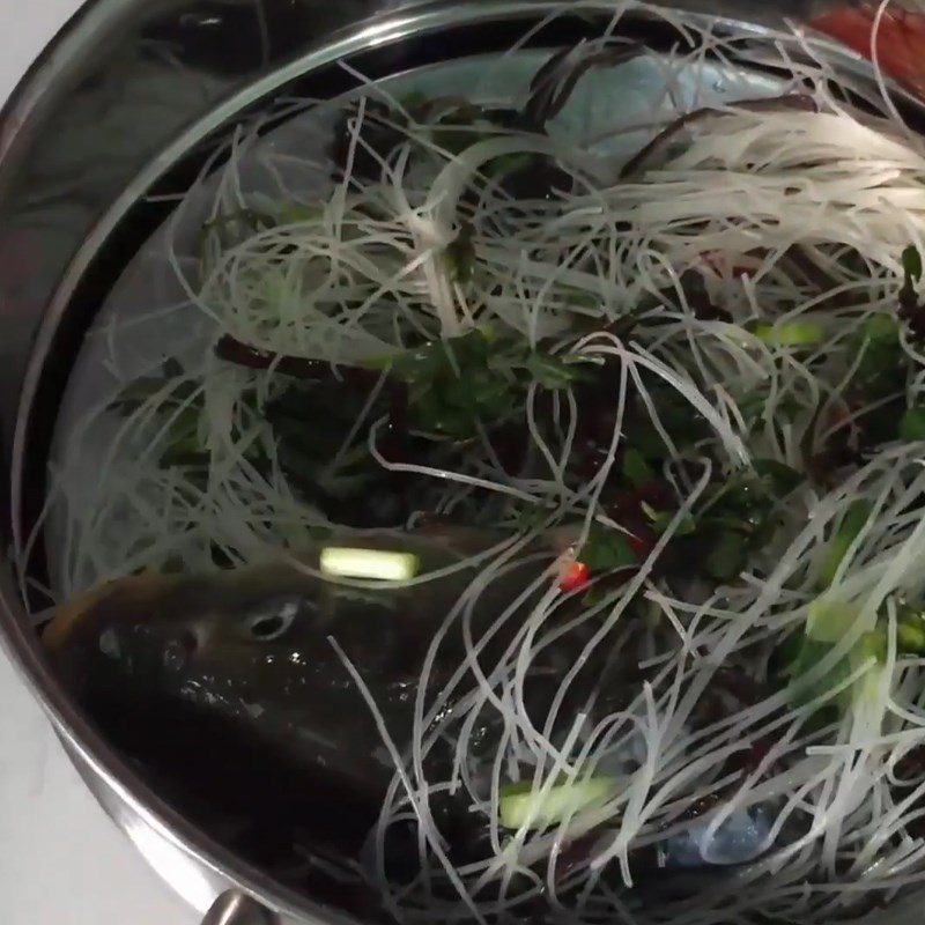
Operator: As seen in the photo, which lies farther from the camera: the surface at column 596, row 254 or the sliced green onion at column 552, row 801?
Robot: surface at column 596, row 254
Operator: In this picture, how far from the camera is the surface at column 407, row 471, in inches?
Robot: 17.0
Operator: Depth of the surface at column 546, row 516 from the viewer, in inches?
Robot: 16.7
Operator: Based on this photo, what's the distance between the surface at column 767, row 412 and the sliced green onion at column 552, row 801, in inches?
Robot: 4.8
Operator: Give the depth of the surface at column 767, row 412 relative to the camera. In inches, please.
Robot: 17.2
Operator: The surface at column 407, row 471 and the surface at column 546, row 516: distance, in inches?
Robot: 1.5
